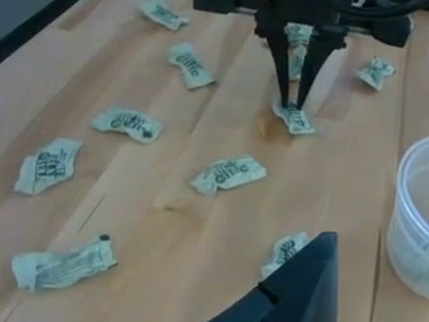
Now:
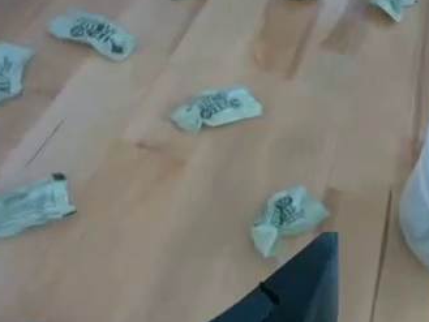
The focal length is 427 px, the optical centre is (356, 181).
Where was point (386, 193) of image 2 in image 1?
[376, 233]
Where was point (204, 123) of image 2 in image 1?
[218, 187]
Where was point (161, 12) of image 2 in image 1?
[180, 102]
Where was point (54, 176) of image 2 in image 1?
[100, 237]
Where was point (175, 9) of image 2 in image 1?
[191, 99]
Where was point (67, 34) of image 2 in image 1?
[108, 126]
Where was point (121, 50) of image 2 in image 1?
[150, 134]
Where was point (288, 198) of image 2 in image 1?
[291, 242]
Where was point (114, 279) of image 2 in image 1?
[149, 318]
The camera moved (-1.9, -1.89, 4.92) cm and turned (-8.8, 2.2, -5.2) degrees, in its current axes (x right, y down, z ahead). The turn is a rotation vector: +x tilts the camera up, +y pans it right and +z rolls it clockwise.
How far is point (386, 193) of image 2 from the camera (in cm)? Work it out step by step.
Same point in image 1: (376, 233)
Lens distortion: small
With the camera's turn undone = (376, 233) rotated by (8.8, -2.2, 5.2) degrees = (358, 168)
Shift in x = 358 - 386 = -28 px
Pixels from centre = 358 - 356 = 2 px
Depth = (focal length × move right - pixels from centre × move ahead) / shift = (427 × (-1.9) - 2 × 4.92) / (-28) = (-811.3 - 9.84) / (-28) = -821.14 / (-28) = 29.3 cm
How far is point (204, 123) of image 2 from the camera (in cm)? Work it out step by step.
Same point in image 1: (218, 187)
Lens distortion: small
With the camera's turn undone = (218, 187) rotated by (8.8, -2.2, 5.2) degrees = (201, 107)
Shift in y = 107 - 123 = -16 px
Pixels from centre = 107 - 181 = -74 px
Depth = (focal length × move down - pixels from centre × move ahead) / shift = (427 × (-1.89) - (-74) × 4.92) / (-16) = (-807.03 - (-364.08)) / (-16) = -442.95 / (-16) = 27.7 cm
